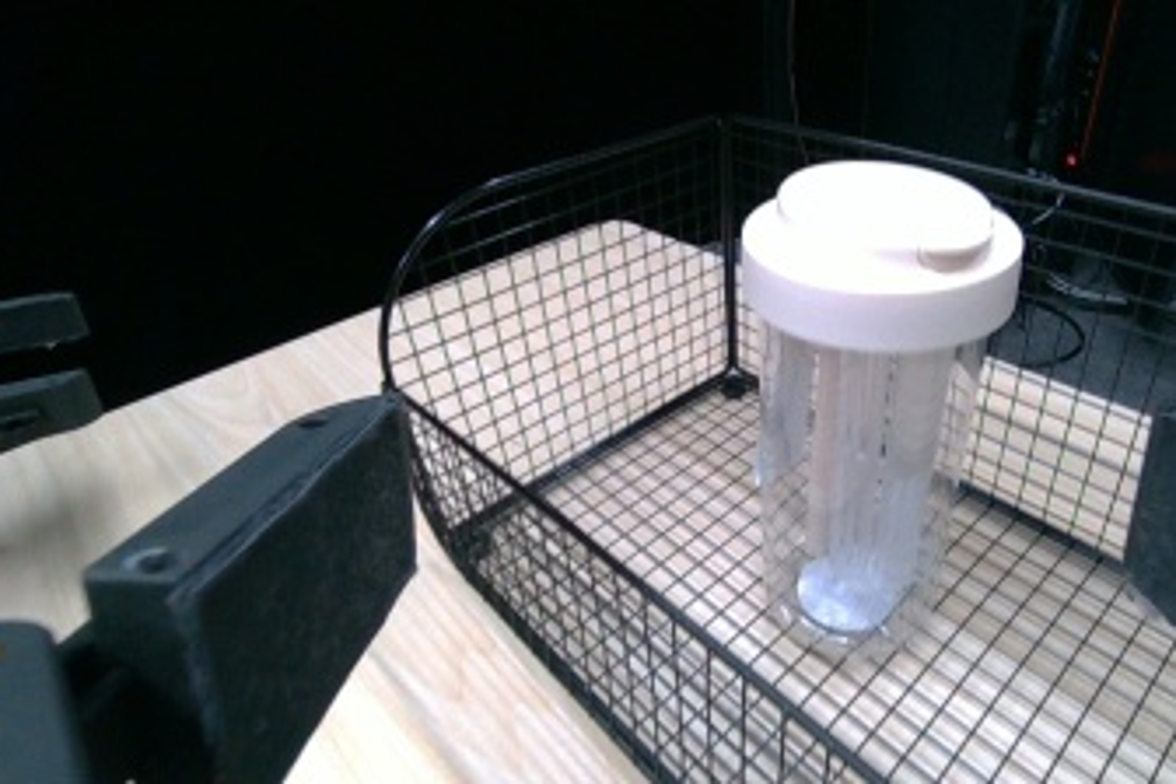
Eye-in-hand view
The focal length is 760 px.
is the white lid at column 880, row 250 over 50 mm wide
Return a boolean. true
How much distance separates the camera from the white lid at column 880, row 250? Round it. Looks like 21 cm.
